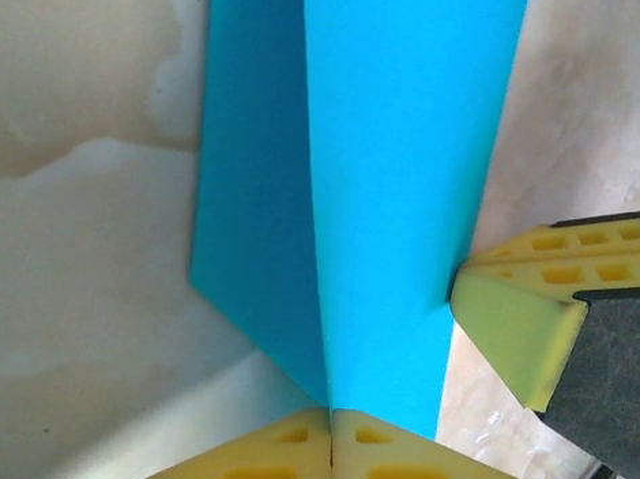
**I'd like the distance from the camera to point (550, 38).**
16.0cm from the camera.

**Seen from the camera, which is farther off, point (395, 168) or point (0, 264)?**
I'd go with point (395, 168).

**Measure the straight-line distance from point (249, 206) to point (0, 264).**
My estimate is 3.4cm.

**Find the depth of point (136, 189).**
That's 8.2cm.

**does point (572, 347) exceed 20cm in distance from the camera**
no

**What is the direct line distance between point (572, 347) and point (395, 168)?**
It's about 6.3cm.

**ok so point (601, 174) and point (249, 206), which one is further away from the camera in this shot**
It's point (601, 174).

